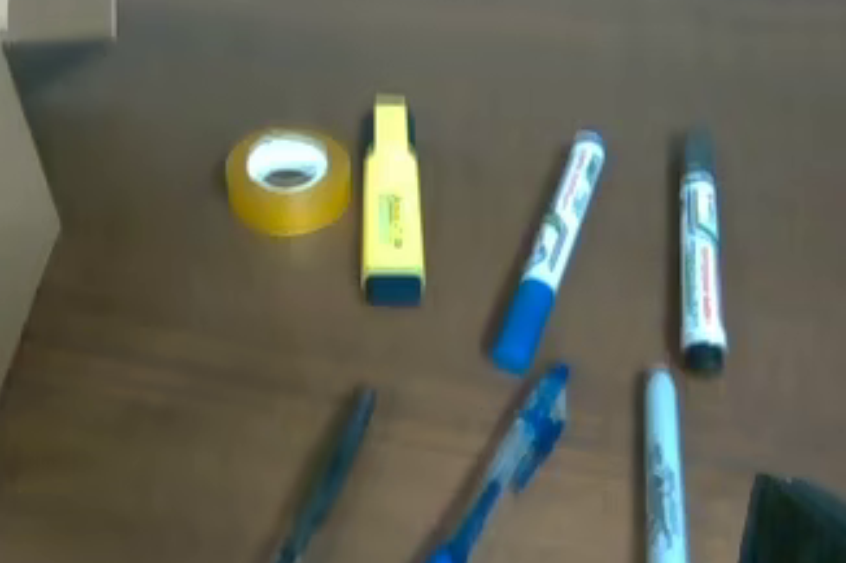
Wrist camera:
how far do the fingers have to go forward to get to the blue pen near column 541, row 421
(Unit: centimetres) 17 cm.
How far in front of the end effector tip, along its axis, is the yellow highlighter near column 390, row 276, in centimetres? 23 cm.
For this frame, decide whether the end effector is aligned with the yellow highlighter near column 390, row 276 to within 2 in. No.
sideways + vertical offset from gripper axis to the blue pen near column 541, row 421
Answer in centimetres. Right: 7 cm, down: 12 cm.
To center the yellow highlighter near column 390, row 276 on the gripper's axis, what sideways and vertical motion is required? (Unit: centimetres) Right: 2 cm, down: 10 cm.
